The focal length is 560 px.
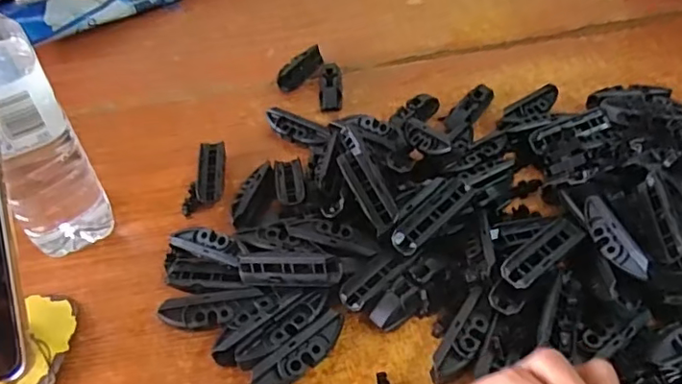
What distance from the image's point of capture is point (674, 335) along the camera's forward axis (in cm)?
33.3

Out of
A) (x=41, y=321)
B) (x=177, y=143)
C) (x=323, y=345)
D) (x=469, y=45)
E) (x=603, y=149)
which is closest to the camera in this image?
(x=323, y=345)

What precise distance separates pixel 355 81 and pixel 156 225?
0.820 feet

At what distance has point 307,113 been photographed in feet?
1.786

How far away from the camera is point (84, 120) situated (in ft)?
1.848

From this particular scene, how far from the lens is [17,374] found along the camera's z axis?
0.322m

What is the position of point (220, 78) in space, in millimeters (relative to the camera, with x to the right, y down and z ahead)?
(-129, -122, 603)

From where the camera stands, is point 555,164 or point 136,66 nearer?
point 555,164

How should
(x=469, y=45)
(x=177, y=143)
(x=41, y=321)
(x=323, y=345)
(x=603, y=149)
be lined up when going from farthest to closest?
(x=469, y=45), (x=177, y=143), (x=603, y=149), (x=41, y=321), (x=323, y=345)

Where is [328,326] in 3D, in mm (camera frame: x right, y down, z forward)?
(-8, 86, 361)

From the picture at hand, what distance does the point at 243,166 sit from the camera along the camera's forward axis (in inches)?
19.68

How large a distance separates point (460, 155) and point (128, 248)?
10.88 inches

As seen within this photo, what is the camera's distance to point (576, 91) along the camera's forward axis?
544mm

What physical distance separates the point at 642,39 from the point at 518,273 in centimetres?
38.2

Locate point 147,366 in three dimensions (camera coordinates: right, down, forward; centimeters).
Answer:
(-12.6, 11.3, 36.6)

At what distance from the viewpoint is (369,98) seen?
55.9 centimetres

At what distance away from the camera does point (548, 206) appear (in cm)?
43.6

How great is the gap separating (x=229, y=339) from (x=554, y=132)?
309 mm

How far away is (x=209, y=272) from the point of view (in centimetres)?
39.8

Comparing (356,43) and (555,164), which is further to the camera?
(356,43)

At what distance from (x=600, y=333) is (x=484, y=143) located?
181 millimetres

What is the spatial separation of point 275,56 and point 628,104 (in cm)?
36.0

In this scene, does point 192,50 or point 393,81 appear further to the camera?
point 192,50
